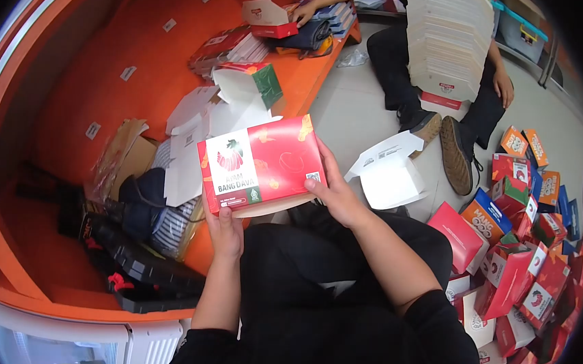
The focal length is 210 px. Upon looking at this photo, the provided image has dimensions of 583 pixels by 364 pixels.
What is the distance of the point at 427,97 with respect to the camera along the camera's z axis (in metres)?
0.68

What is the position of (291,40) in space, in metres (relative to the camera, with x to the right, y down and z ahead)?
(0.008, -0.594, 0.733)

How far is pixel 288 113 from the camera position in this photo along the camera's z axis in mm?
642

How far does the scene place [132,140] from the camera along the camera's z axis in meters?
0.59

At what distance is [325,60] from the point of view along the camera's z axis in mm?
716

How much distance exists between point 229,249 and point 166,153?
51.2cm

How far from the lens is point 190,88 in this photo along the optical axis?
2.961ft

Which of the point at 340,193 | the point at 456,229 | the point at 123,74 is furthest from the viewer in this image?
the point at 123,74

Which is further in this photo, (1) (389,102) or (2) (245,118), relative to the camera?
(1) (389,102)

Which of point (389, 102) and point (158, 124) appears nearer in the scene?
point (389, 102)

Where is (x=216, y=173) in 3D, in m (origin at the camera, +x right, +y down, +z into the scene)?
(-0.107, -0.013, 0.288)

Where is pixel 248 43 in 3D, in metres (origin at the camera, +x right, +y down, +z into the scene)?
(-0.176, -0.619, 0.773)

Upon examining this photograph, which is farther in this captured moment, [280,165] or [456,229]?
[456,229]

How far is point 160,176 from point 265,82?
0.41 m

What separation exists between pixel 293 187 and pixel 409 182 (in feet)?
1.61

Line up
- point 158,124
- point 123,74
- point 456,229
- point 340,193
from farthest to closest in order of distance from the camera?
1. point 158,124
2. point 123,74
3. point 456,229
4. point 340,193

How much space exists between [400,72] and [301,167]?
71.3 cm

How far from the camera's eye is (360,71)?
2.867 feet

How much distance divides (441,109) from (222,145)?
30.32 inches

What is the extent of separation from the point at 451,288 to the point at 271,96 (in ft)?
2.32

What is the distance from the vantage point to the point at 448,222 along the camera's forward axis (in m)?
0.42

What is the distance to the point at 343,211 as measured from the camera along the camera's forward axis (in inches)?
11.15

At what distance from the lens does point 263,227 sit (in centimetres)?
49.9
